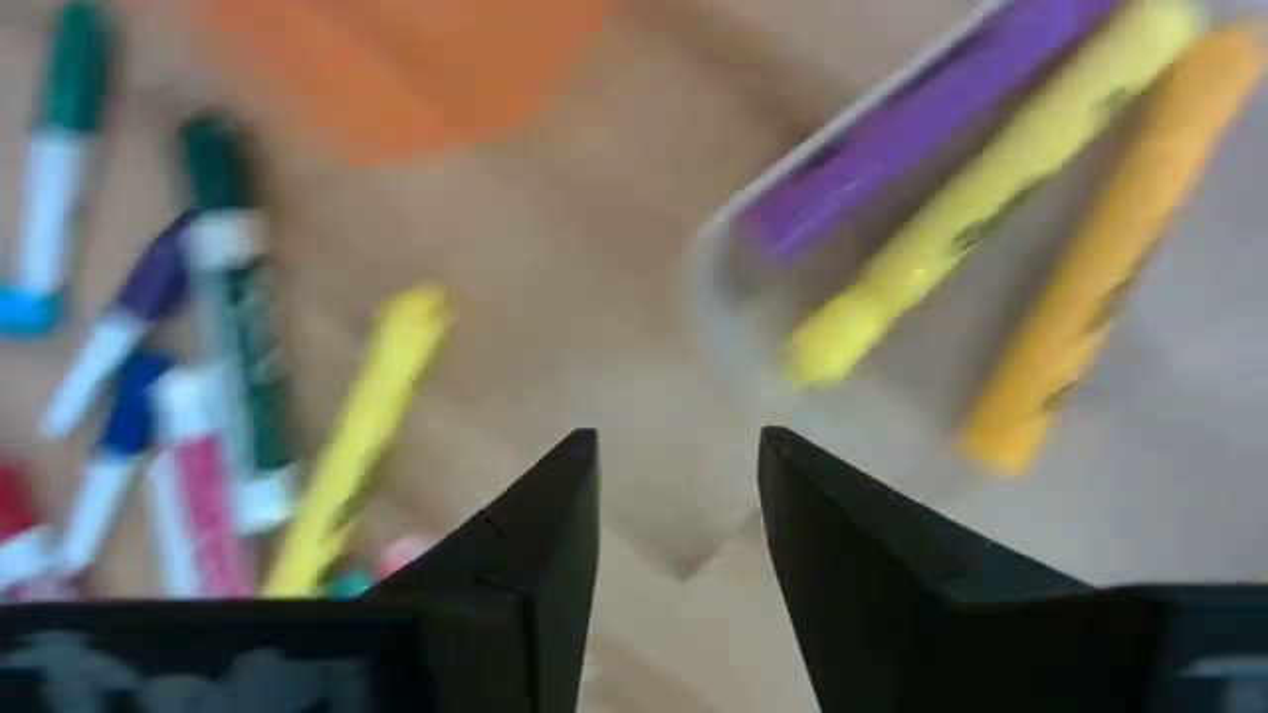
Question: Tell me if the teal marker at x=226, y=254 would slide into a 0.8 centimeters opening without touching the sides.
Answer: Nope

